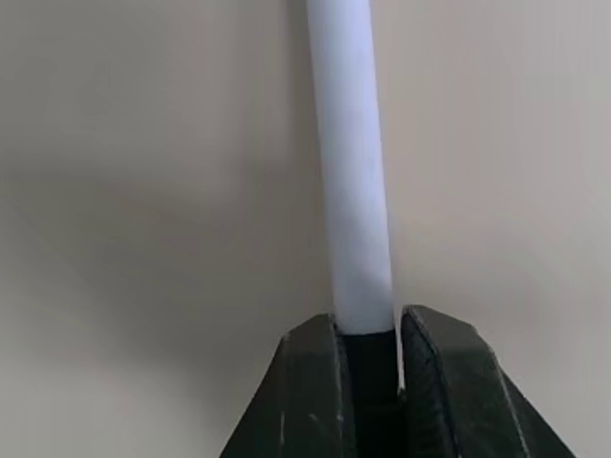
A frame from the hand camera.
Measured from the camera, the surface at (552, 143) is 9.9 cm away.
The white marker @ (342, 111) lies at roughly 9.0 cm from the camera.
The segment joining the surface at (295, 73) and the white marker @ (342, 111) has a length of 1.2 cm.
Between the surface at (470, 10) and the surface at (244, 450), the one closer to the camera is the surface at (244, 450).
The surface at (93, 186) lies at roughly 10.2 cm from the camera.
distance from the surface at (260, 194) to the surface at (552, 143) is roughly 4.5 cm
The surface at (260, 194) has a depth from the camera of 10.0 cm.
